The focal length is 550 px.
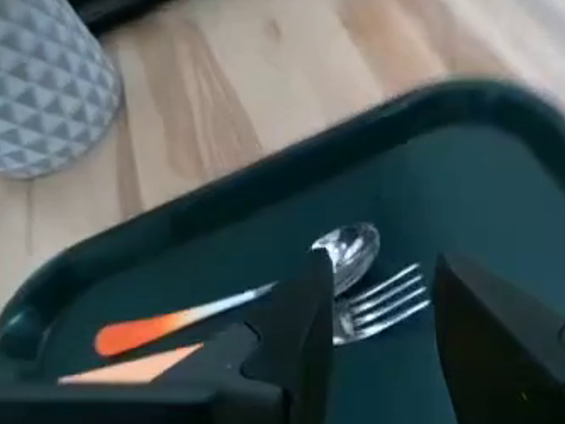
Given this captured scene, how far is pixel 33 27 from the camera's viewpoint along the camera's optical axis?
0.38 meters

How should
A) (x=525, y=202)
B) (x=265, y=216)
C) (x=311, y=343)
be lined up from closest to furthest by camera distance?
(x=311, y=343)
(x=525, y=202)
(x=265, y=216)

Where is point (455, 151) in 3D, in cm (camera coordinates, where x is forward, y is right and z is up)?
(32.2, 10.5, 3.6)

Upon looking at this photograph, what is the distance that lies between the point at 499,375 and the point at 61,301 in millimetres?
331

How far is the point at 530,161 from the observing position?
0.30 m

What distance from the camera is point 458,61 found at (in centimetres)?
36.3

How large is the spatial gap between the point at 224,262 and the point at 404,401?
0.13 meters

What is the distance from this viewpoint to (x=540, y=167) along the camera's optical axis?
0.29m

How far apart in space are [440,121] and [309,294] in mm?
274

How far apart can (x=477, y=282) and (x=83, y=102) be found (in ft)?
1.29

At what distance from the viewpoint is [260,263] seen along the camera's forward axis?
33.0cm

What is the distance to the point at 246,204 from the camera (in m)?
0.34

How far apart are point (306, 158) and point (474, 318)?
0.854 feet

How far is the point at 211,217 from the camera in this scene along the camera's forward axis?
0.34 m

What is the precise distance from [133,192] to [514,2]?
30.5cm

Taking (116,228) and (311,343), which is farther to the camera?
(116,228)

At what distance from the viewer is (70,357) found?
0.34 metres

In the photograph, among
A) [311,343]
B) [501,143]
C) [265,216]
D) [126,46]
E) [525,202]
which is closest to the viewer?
[311,343]

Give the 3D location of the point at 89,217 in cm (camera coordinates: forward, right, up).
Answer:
(40.0, -13.4, -0.4)

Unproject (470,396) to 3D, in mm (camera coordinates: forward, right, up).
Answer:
(85, 30, -29)

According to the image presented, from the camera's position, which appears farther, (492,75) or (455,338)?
(492,75)

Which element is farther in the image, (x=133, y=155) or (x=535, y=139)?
(x=133, y=155)

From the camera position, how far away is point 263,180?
1.107 ft
